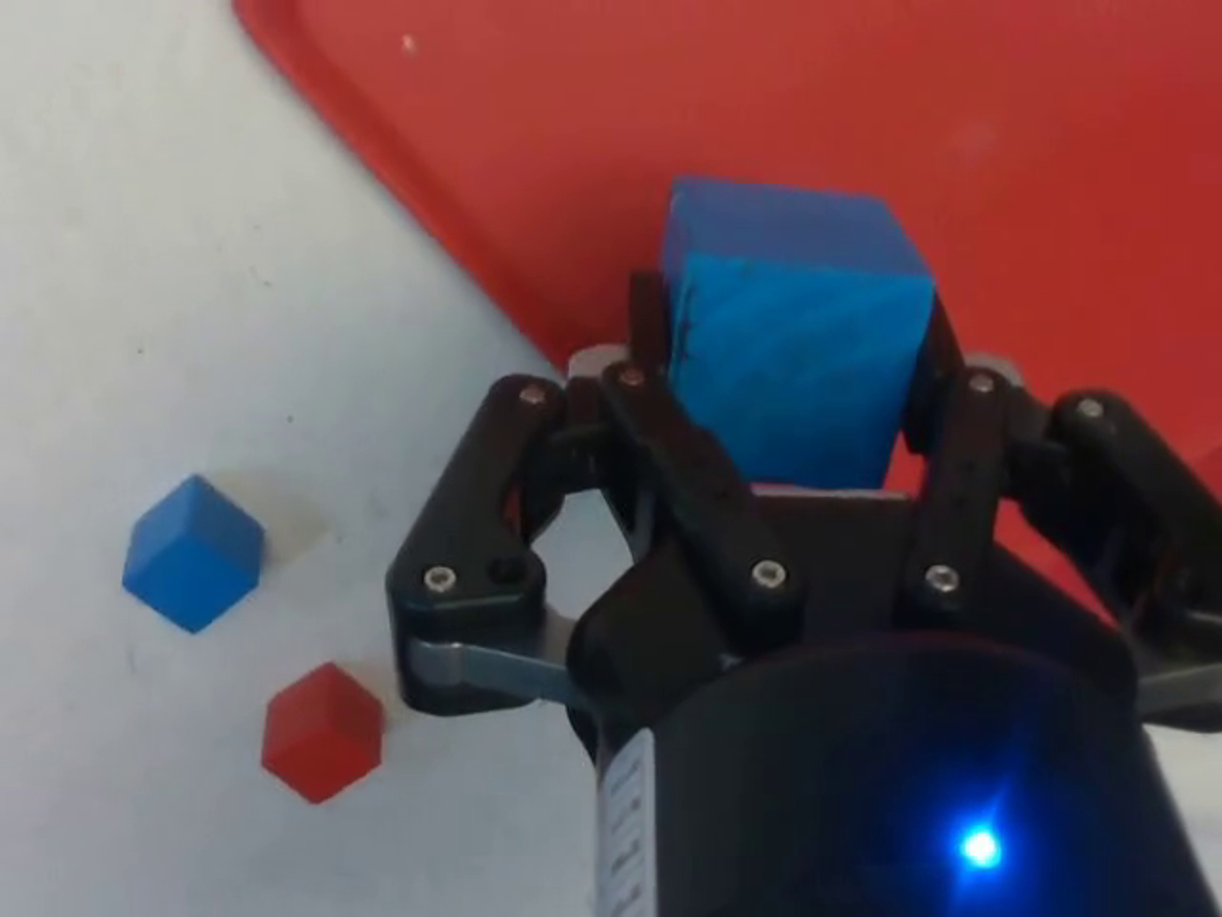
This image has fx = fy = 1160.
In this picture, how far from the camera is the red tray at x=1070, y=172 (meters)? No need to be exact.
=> 0.34 meters, roughly.
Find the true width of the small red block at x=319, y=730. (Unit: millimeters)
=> The small red block at x=319, y=730: about 40 millimeters.
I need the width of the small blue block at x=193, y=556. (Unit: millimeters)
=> My estimate is 39 millimeters.
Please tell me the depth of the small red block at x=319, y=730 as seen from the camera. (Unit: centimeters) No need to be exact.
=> Maybe 37 centimeters.
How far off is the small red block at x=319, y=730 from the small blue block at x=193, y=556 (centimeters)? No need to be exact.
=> 7 centimeters
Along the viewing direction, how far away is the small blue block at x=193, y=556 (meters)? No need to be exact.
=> Close to 0.33 meters.
